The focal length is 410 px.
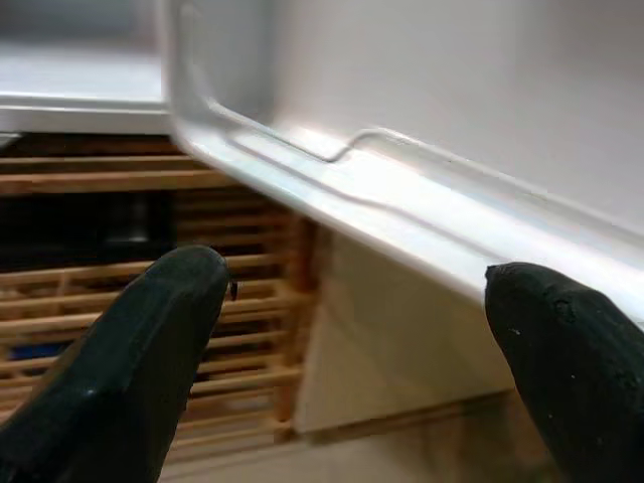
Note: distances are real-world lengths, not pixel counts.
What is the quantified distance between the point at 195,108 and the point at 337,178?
102 mm

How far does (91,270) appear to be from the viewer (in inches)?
18.92

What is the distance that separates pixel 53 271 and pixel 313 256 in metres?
0.300

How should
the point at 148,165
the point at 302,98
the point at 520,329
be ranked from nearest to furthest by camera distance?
the point at 520,329, the point at 302,98, the point at 148,165

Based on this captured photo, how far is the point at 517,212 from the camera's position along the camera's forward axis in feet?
0.672

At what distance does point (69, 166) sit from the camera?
339 mm

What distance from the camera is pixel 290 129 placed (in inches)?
10.66

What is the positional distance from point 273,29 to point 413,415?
2.780 ft

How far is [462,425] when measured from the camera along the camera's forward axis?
87.5 cm

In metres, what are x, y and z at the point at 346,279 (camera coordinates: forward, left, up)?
(0.469, -0.029, -0.050)

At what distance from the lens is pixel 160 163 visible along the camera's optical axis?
35.5 cm

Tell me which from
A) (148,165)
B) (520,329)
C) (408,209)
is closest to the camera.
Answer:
(520,329)

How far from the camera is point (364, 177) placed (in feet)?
0.747

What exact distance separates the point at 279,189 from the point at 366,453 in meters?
0.774

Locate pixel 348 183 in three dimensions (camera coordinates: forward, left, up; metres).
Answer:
(0.225, -0.015, 0.029)

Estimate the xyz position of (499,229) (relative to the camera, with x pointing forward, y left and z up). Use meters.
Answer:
(0.202, -0.089, 0.003)

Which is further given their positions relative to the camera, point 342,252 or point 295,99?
point 342,252

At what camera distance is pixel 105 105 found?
0.360 m

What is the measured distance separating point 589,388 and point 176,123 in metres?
0.251

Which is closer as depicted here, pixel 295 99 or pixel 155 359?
pixel 155 359

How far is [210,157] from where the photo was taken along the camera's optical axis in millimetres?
253

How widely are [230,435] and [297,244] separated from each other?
22.05 inches

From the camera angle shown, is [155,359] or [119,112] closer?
[155,359]
